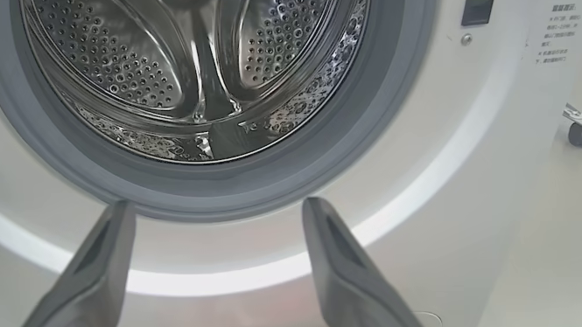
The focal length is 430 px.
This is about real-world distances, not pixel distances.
How distant is the spot at pixel (x=87, y=36) from the spot at pixel (x=382, y=89)? Round it.
Answer:
45 centimeters
How far is the spot at pixel (x=416, y=70) from where the picture was taken? Round it.
Answer:
34 centimeters
How far into the scene is the spot at pixel (x=382, y=89), counting from the camera? Round it.
Answer:
34 centimeters
Compared with the spot at pixel (x=12, y=42), is the spot at pixel (x=503, y=31) closer to the camera? Yes or no?
Answer:
no
distance the spot at pixel (x=525, y=145) and the spot at pixel (x=21, y=174)
Round it.
Answer:
41 centimeters
Estimate depth: the spot at pixel (x=525, y=145). Round it.
Answer:
39 centimeters
Who's closer to the camera, the spot at pixel (x=21, y=174) or the spot at pixel (x=87, y=36)?
Answer:
the spot at pixel (x=21, y=174)
Distance between the spot at pixel (x=12, y=42) and the spot at pixel (x=416, y=70) please
Round it.
Answer:
29 centimeters
